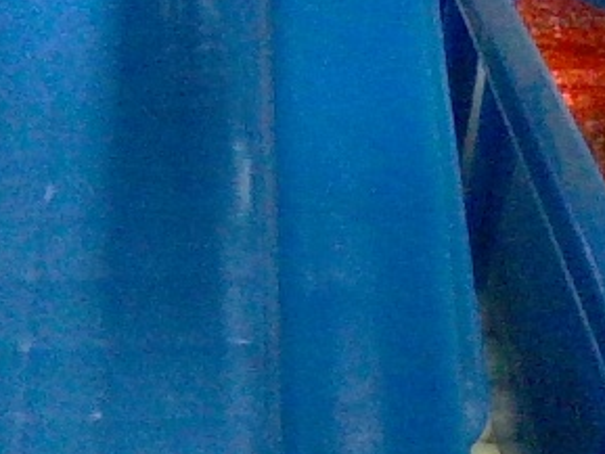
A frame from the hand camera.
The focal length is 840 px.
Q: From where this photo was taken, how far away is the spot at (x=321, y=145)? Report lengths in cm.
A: 8.0 centimeters
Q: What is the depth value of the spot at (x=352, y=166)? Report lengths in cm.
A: 7.9 centimeters
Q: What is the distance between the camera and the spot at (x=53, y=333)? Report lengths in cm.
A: 23.4 centimeters
